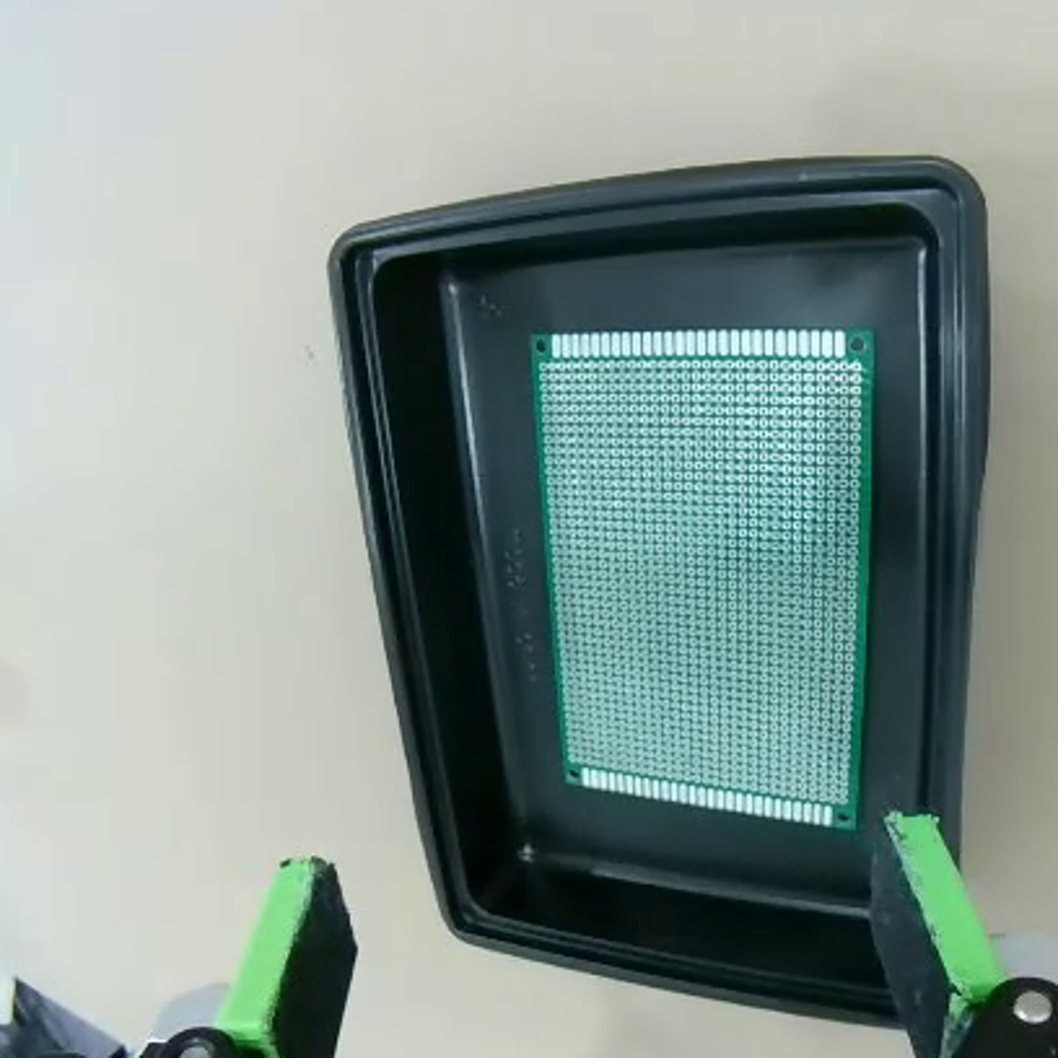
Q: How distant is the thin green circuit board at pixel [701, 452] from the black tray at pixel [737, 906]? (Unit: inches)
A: 4.7 inches
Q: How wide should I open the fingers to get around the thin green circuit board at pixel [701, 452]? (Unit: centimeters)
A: 7.9 centimeters
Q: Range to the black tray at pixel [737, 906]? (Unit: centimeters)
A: 24.3 centimeters
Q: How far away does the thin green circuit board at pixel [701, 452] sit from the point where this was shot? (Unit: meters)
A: 0.209 meters
